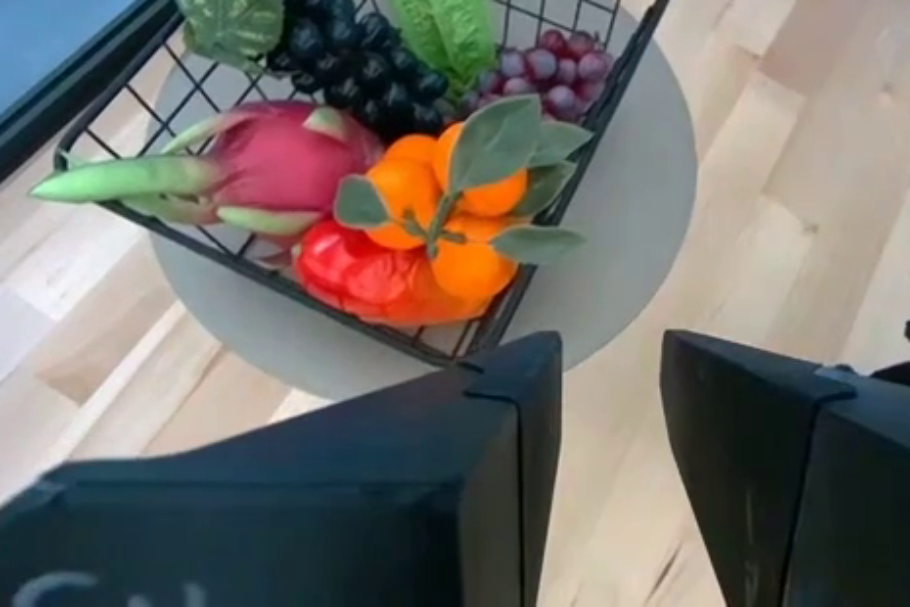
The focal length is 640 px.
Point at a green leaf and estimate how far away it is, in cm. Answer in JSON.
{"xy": [527, 243], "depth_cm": 28.5}
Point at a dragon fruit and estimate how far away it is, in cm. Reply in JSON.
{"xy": [257, 185], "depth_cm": 29.3}
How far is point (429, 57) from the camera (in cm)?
38.1
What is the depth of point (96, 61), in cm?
42.6
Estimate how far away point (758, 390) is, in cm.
7.1
